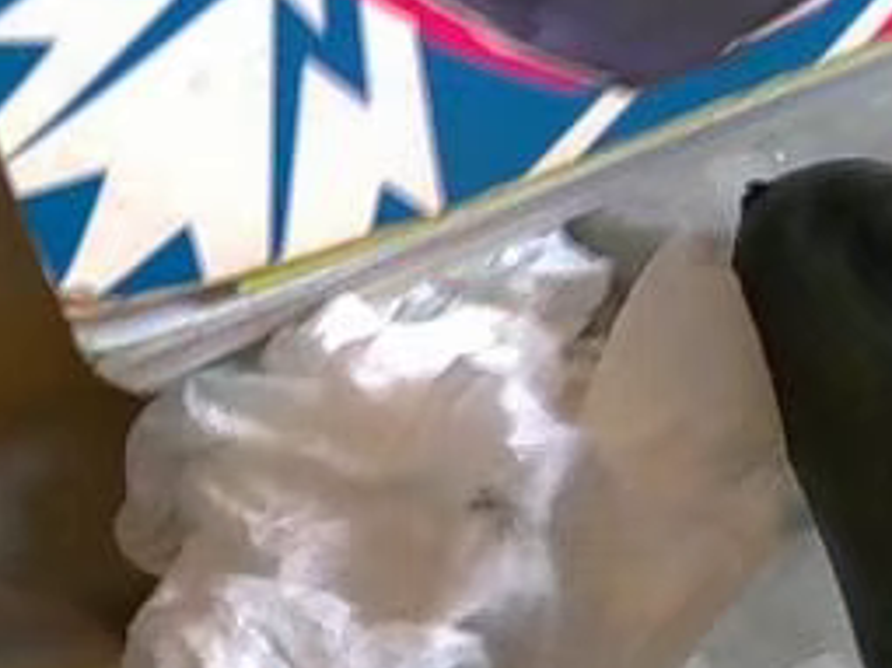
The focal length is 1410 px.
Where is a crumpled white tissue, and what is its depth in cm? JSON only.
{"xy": [341, 543], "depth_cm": 9.6}
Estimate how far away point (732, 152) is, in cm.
10.3
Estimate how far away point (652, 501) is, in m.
0.097
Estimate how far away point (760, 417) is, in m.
0.100
